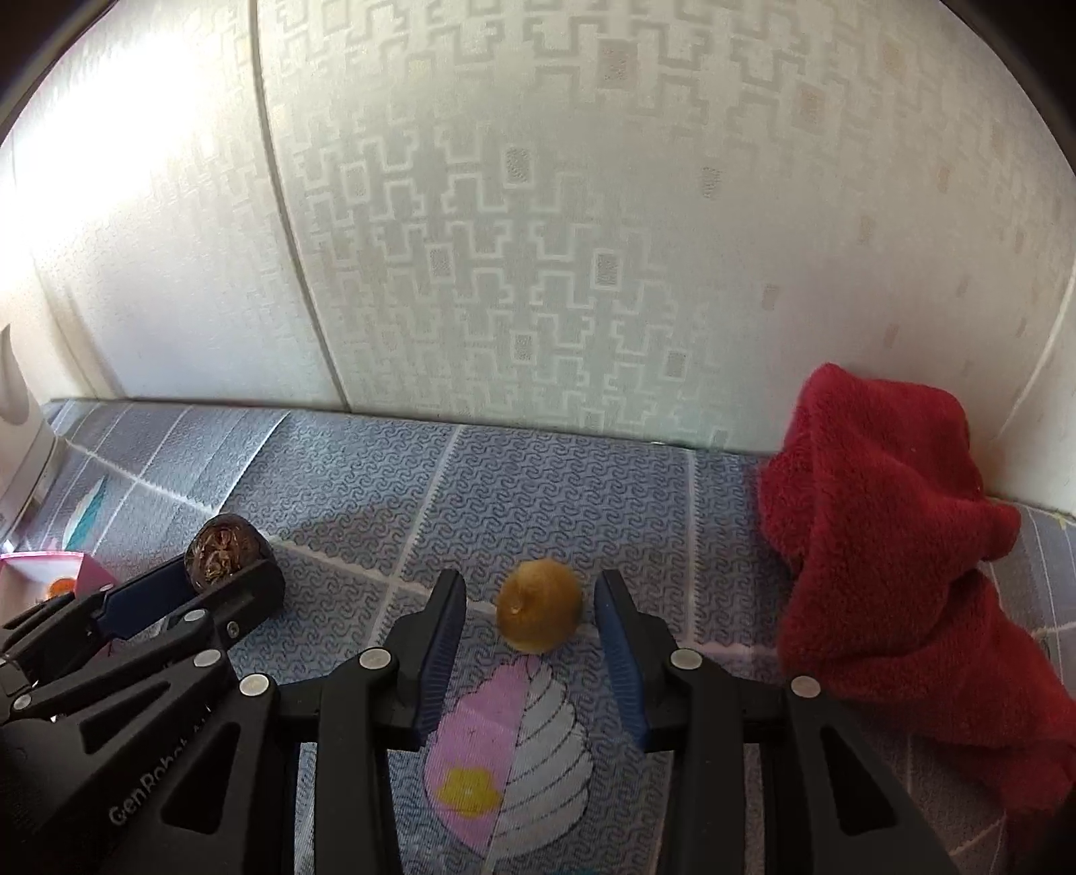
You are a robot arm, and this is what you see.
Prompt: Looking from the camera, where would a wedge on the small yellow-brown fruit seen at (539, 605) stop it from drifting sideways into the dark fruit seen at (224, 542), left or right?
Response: left

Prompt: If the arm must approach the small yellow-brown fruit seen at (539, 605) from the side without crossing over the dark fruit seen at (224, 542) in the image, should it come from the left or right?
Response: right

